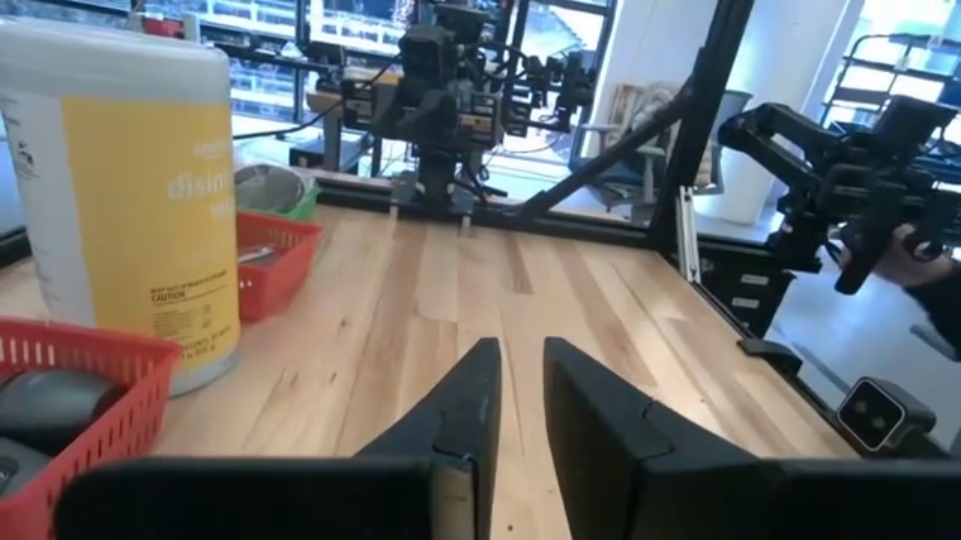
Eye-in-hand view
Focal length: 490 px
Centering the tool tip on the red basket at 272,282 calls for a sideways translation of 18.6 cm to the left.
Measured along the approach axis, the fingertips are short of the red basket at 272,282 by 27.8 cm.
